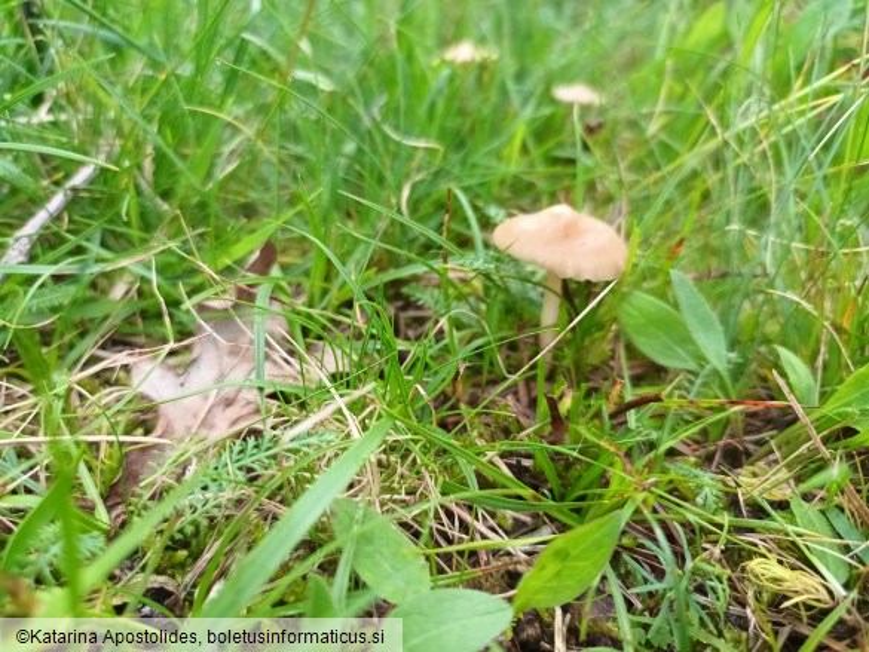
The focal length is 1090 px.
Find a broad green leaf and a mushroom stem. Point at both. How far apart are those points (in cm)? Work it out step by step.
Broad green leaf: pixel (291, 529), depth ≈ 20.8 cm
Mushroom stem: pixel (550, 308), depth ≈ 29.7 cm
Offset across the image ≈ 7.3 cm
Depth offset = 29.7 - 20.8 = 8.9 cm
Distance = √(offset across the image² + depth offset²) = √(7.3² + 8.9²) = 11.5 cm
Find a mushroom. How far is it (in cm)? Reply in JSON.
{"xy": [562, 251], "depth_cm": 28.0}
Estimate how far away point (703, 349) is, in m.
0.28
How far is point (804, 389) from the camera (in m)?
0.27
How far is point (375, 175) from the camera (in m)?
0.32
